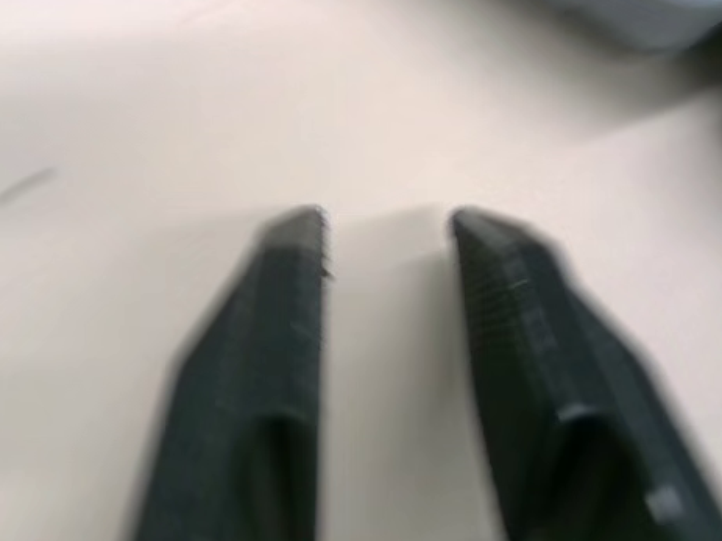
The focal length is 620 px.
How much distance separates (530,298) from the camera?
2.71 inches

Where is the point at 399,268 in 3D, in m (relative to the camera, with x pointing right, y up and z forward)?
(0.006, 0.000, 0.100)

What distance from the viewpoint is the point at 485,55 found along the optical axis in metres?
0.12

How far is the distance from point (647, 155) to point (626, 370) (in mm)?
63

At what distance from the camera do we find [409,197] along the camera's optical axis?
0.357ft

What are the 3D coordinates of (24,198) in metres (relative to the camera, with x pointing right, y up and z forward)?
(-0.061, 0.013, 0.111)

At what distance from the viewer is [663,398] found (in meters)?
0.06

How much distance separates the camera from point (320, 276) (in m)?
0.07

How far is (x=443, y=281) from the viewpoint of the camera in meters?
0.10

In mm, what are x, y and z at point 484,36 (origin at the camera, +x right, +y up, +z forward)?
(26, 49, 125)

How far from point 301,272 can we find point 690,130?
0.09 meters

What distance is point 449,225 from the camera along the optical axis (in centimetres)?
10.6

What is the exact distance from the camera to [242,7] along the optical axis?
5.25 inches

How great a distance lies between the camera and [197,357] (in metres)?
0.07
